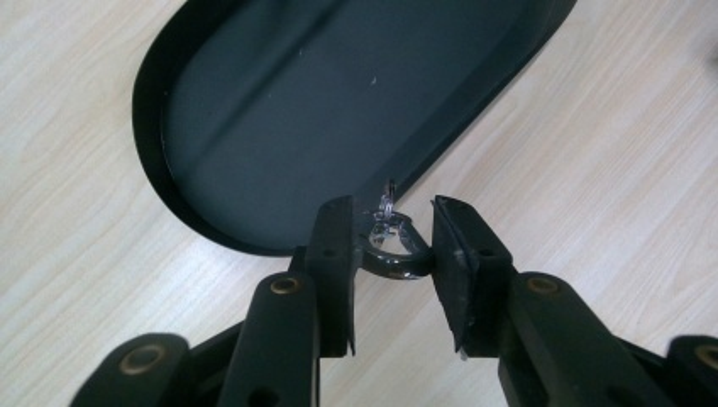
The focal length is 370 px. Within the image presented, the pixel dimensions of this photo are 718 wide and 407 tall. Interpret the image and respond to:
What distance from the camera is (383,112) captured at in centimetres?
22.8

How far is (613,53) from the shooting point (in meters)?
0.244

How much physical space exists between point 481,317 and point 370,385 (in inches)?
6.80

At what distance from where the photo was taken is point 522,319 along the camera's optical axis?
0.066 metres

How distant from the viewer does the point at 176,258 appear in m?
0.218

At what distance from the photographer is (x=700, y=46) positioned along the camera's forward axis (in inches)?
9.80

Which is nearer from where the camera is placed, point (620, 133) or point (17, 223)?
point (17, 223)

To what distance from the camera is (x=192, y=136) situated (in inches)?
8.64

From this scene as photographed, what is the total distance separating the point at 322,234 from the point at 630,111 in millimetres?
257

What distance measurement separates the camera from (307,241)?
22.3cm

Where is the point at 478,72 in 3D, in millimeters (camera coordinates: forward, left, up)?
(233, -76, 84)

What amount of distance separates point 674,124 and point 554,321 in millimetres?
268

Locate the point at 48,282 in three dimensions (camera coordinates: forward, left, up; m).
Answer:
(0.213, 0.182, -0.046)

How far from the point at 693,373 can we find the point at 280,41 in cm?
23.1

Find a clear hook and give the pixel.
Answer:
(390, 243)

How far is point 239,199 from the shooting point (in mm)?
222

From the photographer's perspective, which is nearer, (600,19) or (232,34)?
(232,34)
